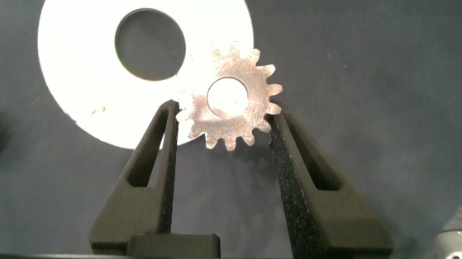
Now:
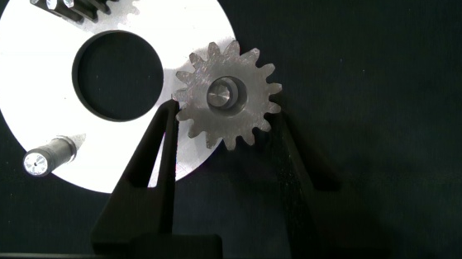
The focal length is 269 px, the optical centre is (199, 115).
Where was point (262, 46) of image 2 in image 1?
[270, 36]
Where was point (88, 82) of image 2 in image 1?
[125, 48]
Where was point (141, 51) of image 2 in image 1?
[170, 29]
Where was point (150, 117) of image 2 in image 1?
[174, 83]
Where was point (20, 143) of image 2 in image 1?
[56, 95]
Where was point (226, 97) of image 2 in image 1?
moved
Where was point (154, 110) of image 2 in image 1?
[177, 78]
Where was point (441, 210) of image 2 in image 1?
[402, 189]
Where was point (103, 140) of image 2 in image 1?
[131, 99]
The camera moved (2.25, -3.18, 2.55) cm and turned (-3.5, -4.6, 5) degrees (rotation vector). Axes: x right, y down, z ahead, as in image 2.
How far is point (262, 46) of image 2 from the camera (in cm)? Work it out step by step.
Match in image 1: (270, 36)
Lens distortion: small
With the camera's turn undone = (270, 36) rotated by (3.5, 4.6, -5) degrees = (287, 8)
Shift in y = 8 - 46 = -38 px
Pixels from centre = 8 - 115 = -107 px
Depth = (focal length * move down - pixels from centre * move ahead) / shift = (269 * (-3.18) - (-107) * 2.55) / (-38) = (-855.42 - (-272.85)) / (-38) = -582.57 / (-38) = 15.3 cm
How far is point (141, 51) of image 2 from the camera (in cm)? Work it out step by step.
Match in image 1: (170, 29)
Lens distortion: small
With the camera's turn undone = (170, 29) rotated by (3.5, 4.6, -5) degrees = (183, 13)
Shift in x = 183 - 141 = 42 px
Pixels from centre = 183 - 199 = -16 px
Depth = (focal length * move right - pixels from centre * move ahead) / shift = (269 * 2.25 - (-16) * 2.55) / 42 = (605.25 - (-40.8)) / 42 = 646.05 / 42 = 15.4 cm
